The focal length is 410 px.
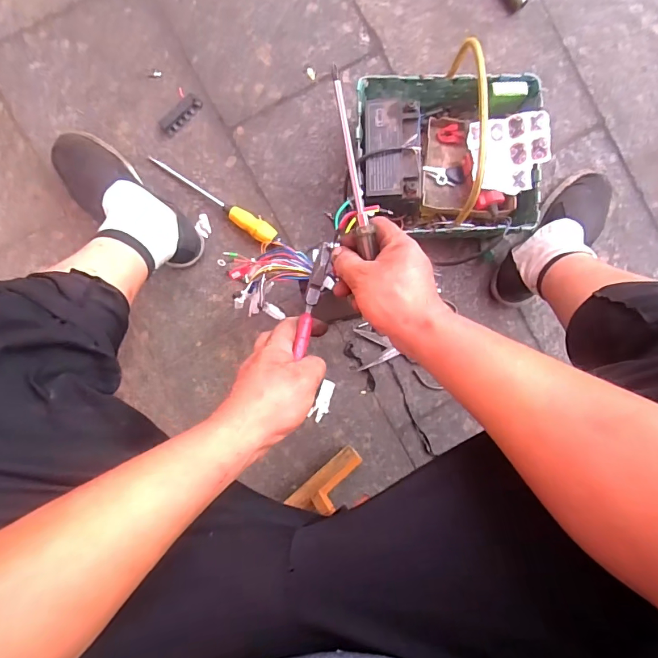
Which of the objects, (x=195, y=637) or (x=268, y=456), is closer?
(x=195, y=637)

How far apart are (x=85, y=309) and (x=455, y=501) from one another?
39.9cm

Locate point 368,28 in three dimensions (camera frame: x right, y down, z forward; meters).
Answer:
(0.070, -0.534, 0.735)

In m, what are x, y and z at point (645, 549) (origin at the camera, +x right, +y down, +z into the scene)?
(0.170, 0.118, 0.220)

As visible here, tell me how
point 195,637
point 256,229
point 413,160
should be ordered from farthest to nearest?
point 256,229
point 413,160
point 195,637

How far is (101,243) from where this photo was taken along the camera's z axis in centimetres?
53.7

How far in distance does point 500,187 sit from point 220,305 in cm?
50.0

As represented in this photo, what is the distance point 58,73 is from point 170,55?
19.1 cm

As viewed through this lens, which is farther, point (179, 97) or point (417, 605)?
point (179, 97)

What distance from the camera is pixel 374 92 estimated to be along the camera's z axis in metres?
0.671

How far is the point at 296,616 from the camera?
312mm

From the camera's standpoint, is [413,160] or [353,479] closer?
[413,160]

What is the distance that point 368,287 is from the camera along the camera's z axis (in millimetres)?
368

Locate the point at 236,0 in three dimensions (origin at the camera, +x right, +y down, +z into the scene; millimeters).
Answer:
(-162, -576, 726)

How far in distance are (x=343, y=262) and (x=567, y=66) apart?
69.6 centimetres

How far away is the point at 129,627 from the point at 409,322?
307mm

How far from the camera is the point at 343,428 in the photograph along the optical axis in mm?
725

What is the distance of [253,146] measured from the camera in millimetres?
721

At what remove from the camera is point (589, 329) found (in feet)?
1.404

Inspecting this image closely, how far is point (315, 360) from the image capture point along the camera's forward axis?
380 millimetres

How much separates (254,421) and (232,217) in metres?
0.461

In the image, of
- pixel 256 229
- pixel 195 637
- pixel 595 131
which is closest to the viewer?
pixel 195 637

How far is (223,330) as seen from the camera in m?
0.721
